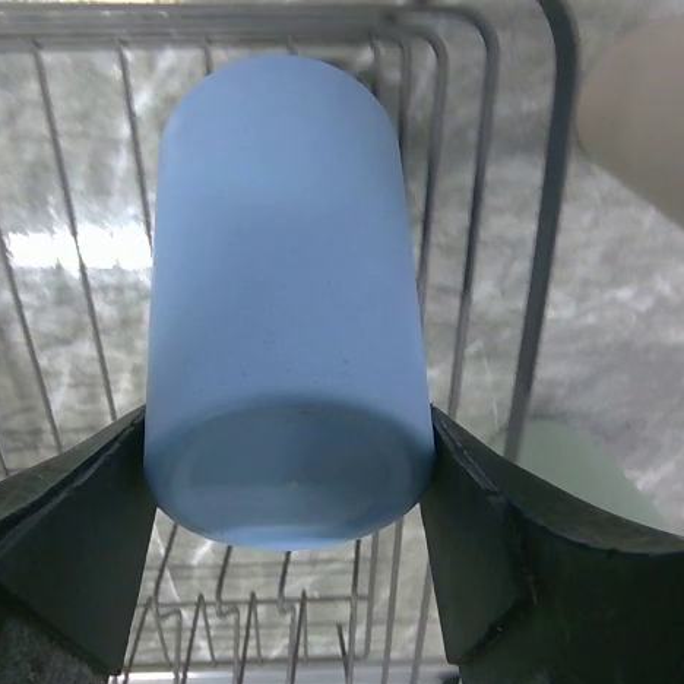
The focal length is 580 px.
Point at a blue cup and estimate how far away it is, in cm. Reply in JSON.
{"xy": [290, 442], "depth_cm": 11.3}
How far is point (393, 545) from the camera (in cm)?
36.2
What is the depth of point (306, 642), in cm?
40.4
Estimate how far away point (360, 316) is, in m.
0.119
